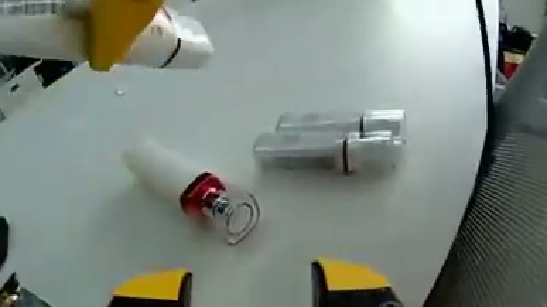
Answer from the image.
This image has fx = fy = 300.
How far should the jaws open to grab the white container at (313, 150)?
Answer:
1.2 inches
